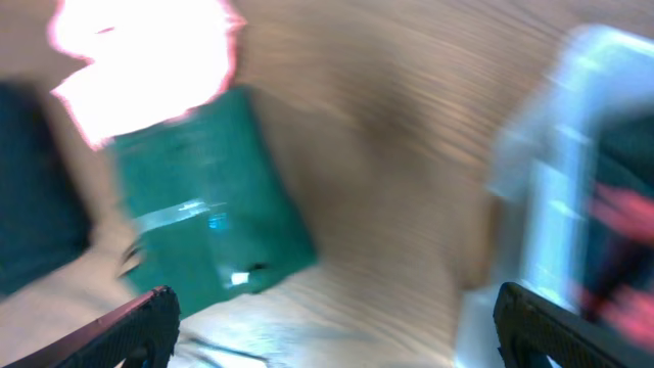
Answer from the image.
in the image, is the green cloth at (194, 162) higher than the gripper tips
yes

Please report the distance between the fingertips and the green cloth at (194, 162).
20.5 centimetres

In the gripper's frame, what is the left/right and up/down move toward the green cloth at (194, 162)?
left: 10.6 centimetres, down: 2.7 centimetres

